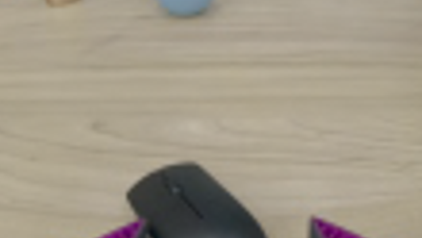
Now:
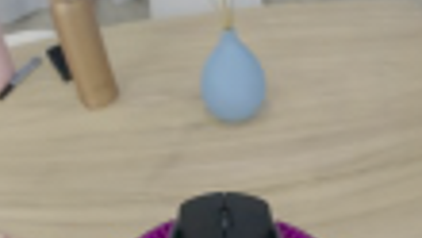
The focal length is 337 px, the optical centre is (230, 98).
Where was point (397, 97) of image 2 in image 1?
[355, 20]
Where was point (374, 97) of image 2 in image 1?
[330, 16]
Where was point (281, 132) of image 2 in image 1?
[227, 27]
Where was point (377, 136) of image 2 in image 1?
[327, 42]
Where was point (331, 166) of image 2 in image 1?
[271, 57]
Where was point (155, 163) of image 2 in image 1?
[96, 41]
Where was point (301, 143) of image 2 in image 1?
[244, 37]
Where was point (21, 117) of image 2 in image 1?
out of view
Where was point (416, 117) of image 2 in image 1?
[373, 36]
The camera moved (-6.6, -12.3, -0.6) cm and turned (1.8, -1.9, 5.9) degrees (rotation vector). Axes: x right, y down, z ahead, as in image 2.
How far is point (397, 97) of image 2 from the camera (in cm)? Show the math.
Same point in image 1: (355, 20)
Lens distortion: too large to triangulate
Estimated depth ~ 48.1 cm
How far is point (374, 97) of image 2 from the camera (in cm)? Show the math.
Same point in image 1: (330, 16)
Lens distortion: too large to triangulate
Estimated depth ~ 48.4 cm
